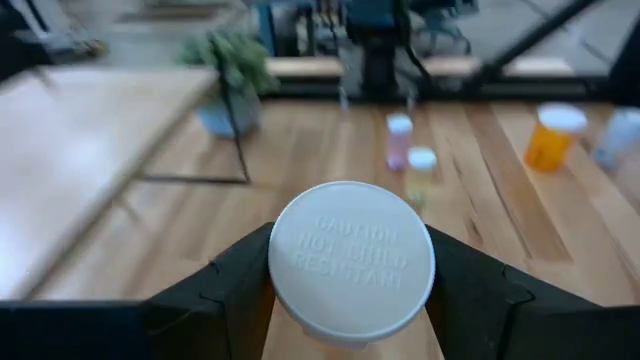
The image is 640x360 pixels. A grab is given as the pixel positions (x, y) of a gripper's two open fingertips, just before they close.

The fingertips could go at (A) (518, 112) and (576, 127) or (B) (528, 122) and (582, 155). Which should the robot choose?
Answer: B

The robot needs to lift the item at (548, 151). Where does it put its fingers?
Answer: [[521, 130], [584, 148]]

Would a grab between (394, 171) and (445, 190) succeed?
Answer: Yes

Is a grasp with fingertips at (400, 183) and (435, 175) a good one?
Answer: Yes

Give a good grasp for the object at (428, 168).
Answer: [[396, 176], [441, 183]]

